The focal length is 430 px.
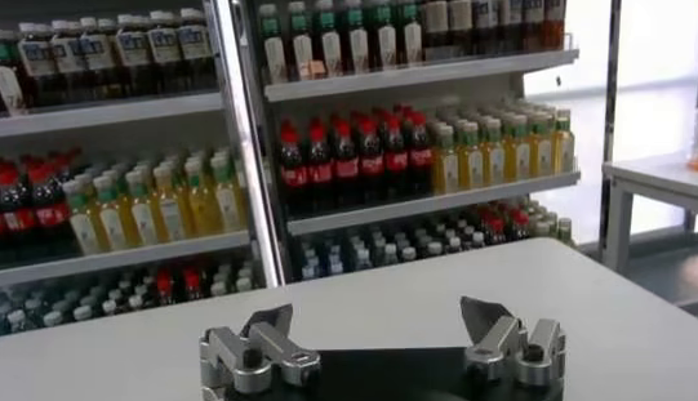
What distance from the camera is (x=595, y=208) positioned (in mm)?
1923

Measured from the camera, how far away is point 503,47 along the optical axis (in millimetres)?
1198

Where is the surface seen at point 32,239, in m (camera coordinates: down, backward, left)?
(0.098, -1.096, 0.789)

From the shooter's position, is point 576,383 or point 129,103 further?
point 129,103

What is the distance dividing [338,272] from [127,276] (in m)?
0.66

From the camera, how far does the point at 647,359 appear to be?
0.39 meters

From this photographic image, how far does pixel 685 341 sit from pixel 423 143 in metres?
0.84

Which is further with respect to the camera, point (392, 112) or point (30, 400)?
point (392, 112)

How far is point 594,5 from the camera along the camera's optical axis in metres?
1.71

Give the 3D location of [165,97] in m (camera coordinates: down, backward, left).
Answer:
(-0.251, -1.076, 0.447)

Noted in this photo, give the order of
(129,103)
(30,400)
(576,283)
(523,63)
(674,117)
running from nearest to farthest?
(30,400) → (576,283) → (129,103) → (523,63) → (674,117)

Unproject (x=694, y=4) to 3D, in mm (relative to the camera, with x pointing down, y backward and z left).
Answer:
(-873, -1859, -1542)

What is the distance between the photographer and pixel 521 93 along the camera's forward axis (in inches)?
60.44

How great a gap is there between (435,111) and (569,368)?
1173 mm

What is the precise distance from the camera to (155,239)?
1.13m

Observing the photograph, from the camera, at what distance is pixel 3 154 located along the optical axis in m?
1.34

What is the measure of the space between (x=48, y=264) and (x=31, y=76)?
17.91 inches

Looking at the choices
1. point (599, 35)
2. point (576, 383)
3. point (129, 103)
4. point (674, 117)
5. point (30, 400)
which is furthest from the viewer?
point (674, 117)

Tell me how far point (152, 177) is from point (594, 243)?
6.104 ft

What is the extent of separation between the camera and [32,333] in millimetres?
603

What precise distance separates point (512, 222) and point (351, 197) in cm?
49.8

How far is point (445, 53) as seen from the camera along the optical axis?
1.18m

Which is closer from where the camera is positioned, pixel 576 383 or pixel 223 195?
pixel 576 383
